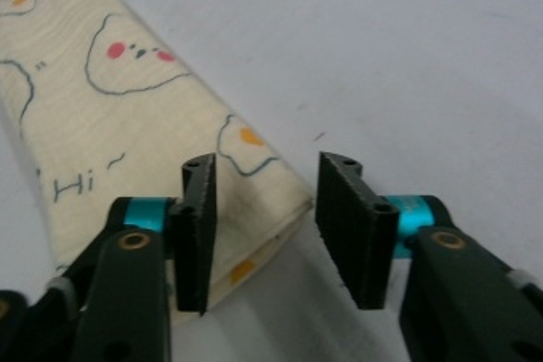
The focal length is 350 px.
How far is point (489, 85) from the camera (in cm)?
11.1
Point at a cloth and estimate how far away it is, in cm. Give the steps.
Pixel: (116, 114)
Edge pixels: (40, 184), (170, 51)
Apparent size = √((170 - 40)² + (184 - 51)²) = 186 px
Actual size ≈ 6.8 cm
Distance from the camera = focal length · actual size / apparent size = 350 · 6.8 / 186 = 12.8 cm
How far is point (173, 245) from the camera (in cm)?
6.9
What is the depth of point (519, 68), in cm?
11.0
